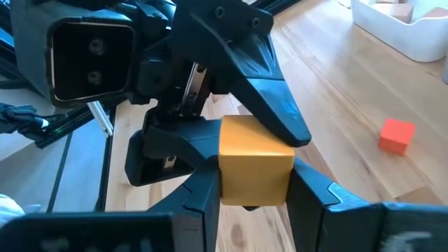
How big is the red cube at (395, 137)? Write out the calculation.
Real span ≈ 4.1 cm
Edge pixels: (391, 152), (400, 121)
Span in pixels = sqrt((400 - 391)^2 + (152 - 121)^2) = 32 px
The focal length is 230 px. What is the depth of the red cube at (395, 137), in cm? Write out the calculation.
Depth = focal length * real span / span in pixels = 230 * 4.1 / 32 = 29.5 cm
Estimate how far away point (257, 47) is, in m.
0.133
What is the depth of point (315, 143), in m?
0.338
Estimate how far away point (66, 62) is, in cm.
11.3
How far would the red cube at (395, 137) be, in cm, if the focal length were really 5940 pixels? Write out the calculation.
Depth = focal length * real span / span in pixels = 5940 * 4.1 / 32 = 761.1 cm
